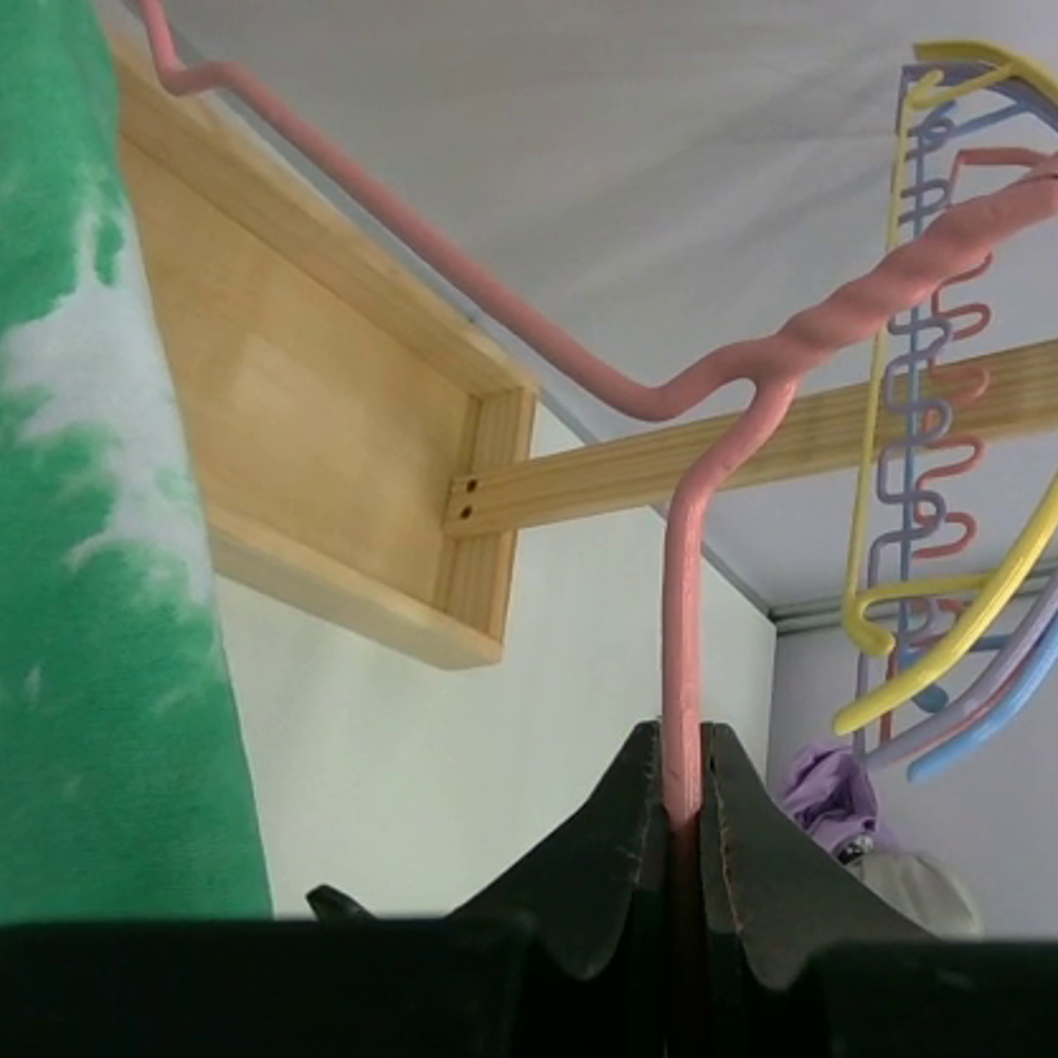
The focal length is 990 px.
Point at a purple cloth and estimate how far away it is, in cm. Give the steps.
Pixel: (825, 797)
Opposite edges: (808, 746), (845, 846)
Size in pixels = sqrt((845 - 808)^2 + (846 - 746)^2) = 107 px
True size: about 9.4 cm
Depth = focal length * true size / size in pixels = 990 * 9.4 / 107 = 87.0 cm
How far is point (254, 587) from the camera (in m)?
0.589
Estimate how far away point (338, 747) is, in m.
0.626
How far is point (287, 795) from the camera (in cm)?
58.9
